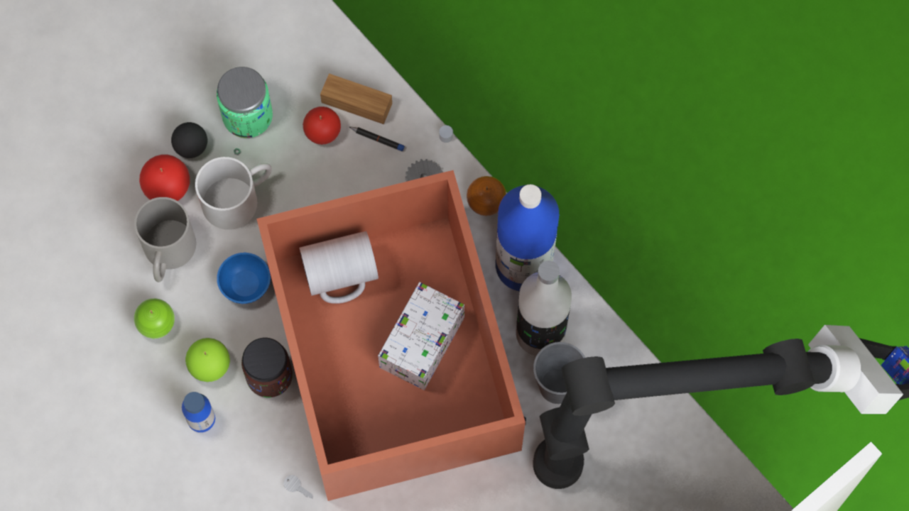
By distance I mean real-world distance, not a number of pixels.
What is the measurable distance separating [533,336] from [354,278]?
0.285m

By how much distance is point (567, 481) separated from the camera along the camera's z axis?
10.604 feet

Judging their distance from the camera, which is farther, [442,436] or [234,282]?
[234,282]

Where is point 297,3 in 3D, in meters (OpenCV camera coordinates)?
(-0.253, -0.407, 3.519)

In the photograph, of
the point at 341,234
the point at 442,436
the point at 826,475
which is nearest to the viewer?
the point at 442,436

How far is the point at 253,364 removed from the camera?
3224 millimetres

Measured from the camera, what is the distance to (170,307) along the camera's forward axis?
130.49 inches

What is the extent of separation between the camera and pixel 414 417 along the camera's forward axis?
329.5cm

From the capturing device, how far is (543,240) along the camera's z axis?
3.151 meters

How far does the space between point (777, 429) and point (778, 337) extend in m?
0.174

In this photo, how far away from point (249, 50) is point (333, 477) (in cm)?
75.9

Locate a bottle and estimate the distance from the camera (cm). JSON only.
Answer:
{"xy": [542, 309], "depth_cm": 313.4}

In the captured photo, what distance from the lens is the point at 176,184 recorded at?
10.999 feet

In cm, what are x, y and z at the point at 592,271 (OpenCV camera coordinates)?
(25.5, 3.0, 403.2)

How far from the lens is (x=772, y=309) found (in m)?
4.009

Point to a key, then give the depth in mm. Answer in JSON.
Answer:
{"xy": [295, 485], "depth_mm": 3260}

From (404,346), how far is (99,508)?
20.25 inches

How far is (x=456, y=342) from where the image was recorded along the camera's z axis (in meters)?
3.333
